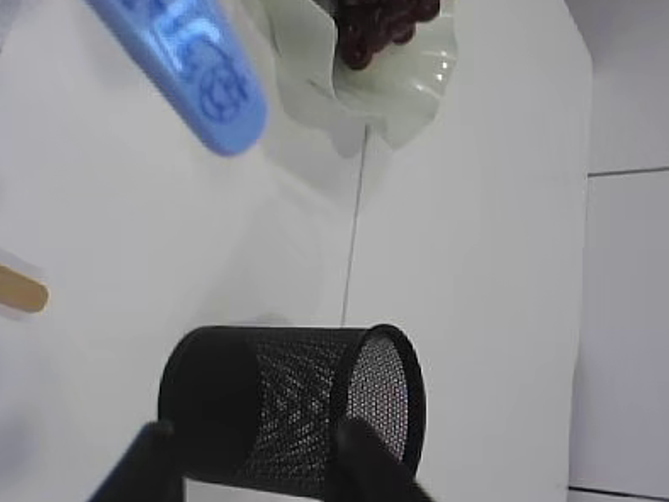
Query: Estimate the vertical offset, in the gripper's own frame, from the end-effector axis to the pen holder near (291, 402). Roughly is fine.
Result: 13 cm down.
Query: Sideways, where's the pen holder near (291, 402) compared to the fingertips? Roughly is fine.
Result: 2 cm right.
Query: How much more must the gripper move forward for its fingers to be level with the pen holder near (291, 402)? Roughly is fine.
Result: 21 cm.
